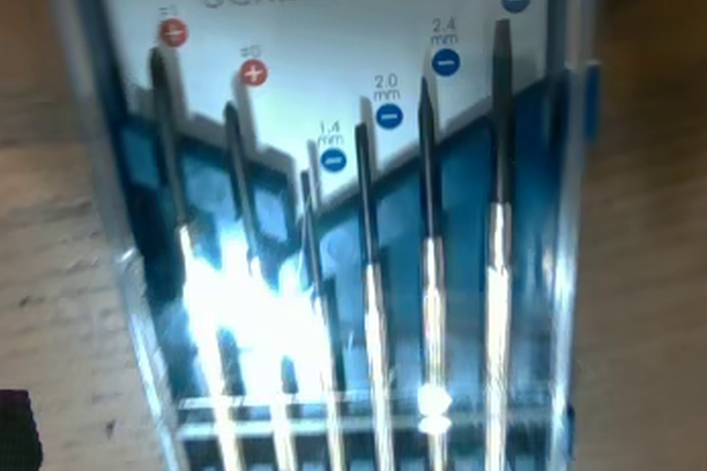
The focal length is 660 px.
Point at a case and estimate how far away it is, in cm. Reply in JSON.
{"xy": [322, 15], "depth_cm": 9.9}
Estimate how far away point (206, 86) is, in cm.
10.3
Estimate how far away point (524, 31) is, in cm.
9.9
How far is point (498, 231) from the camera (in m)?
0.108
